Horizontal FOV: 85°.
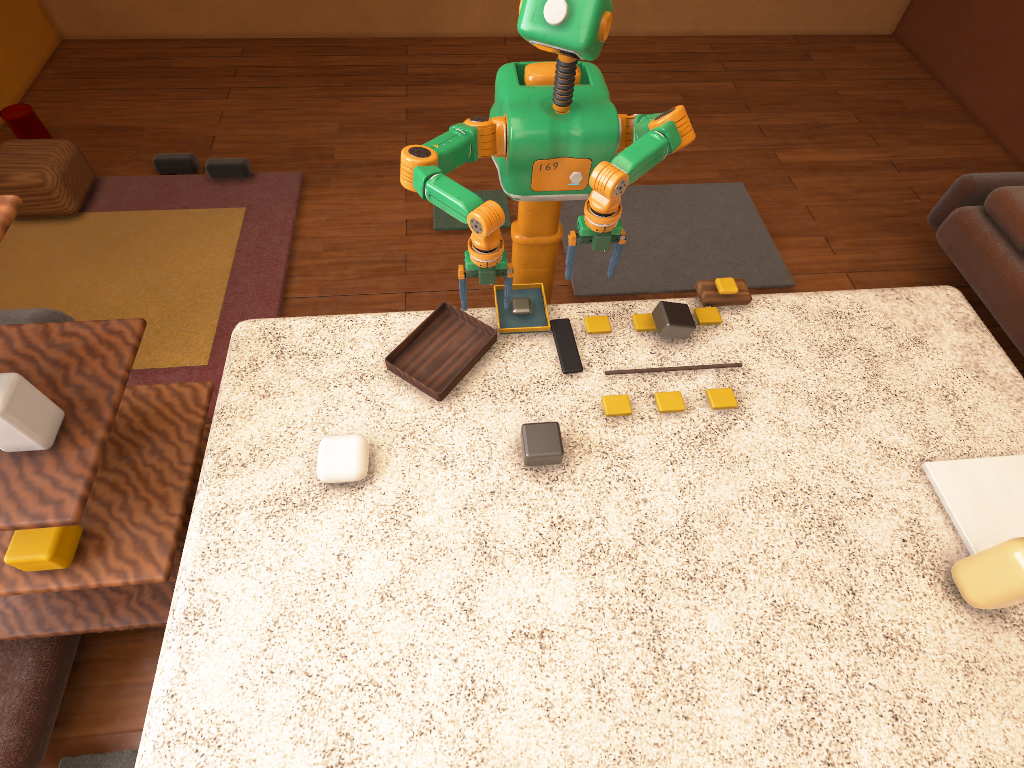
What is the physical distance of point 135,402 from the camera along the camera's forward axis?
1510mm

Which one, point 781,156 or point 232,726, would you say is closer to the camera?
point 232,726

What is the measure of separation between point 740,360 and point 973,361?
1.881 feet

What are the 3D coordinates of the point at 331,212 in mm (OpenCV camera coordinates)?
(-944, -897, 2947)

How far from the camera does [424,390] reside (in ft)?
4.040

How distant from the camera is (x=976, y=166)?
3409mm

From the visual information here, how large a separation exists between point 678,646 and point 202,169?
10.955ft

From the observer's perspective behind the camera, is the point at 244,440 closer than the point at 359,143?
Yes

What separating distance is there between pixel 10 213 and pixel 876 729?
168.0 cm

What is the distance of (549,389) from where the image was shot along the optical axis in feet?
4.149

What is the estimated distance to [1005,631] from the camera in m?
1.013

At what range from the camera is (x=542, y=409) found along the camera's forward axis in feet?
4.050

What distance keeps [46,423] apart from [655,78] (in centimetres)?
396.2

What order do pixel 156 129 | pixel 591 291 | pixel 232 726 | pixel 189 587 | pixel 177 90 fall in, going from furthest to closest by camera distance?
pixel 177 90
pixel 156 129
pixel 591 291
pixel 189 587
pixel 232 726

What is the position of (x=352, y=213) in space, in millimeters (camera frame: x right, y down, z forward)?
(-835, -892, 2949)

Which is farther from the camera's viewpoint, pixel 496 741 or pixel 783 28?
pixel 783 28

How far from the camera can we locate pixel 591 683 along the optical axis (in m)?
0.940

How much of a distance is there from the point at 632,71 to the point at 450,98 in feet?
4.244

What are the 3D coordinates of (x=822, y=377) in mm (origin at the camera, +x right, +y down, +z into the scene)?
(724, -15, 1314)

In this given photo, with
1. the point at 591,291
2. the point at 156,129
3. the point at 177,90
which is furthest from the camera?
the point at 177,90

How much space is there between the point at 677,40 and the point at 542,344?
389.1cm

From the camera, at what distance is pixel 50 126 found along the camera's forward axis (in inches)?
128.43

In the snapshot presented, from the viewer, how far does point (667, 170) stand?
3.264 metres
